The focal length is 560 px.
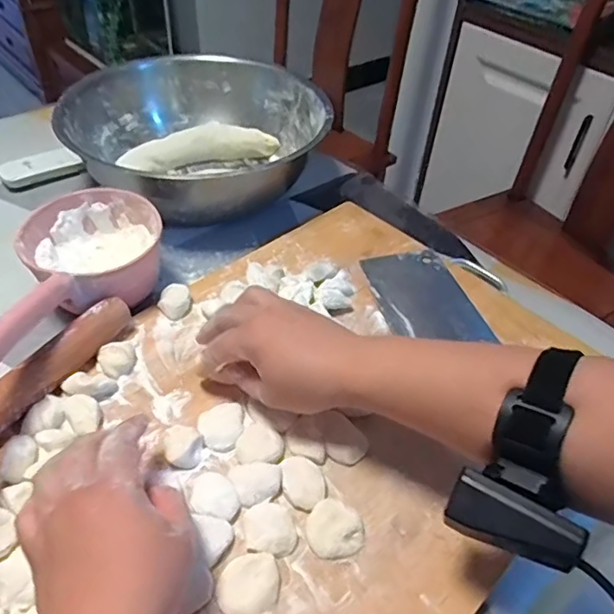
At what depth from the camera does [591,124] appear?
1.193 metres

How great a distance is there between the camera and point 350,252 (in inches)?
23.10

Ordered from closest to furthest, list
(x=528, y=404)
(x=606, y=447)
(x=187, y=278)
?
1. (x=606, y=447)
2. (x=528, y=404)
3. (x=187, y=278)

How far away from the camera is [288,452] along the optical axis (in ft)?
1.344

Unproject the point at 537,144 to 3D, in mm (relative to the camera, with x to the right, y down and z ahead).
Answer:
(531, -373, 1284)

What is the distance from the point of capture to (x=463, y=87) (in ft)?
4.718

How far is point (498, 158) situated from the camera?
149.6 centimetres

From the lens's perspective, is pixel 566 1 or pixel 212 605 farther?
pixel 566 1

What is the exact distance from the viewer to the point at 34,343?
1.598ft

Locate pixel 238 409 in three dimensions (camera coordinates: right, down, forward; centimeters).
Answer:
(-5.2, 7.8, 42.6)

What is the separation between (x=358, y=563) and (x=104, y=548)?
0.164m

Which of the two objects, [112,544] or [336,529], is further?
[336,529]

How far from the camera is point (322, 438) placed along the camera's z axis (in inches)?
16.26

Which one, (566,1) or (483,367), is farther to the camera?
(566,1)

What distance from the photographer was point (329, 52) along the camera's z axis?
1.439 metres

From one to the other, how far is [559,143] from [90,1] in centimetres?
185.5

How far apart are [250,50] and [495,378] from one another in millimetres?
2255

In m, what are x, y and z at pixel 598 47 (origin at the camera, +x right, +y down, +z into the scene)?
(0.577, -0.514, 1.103)

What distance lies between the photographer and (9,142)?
29.58 inches

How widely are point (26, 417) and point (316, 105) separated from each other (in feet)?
1.568

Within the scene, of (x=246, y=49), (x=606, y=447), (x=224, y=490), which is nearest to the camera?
(x=606, y=447)

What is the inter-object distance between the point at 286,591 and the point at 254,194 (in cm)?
41.2

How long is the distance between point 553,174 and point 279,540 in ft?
3.986
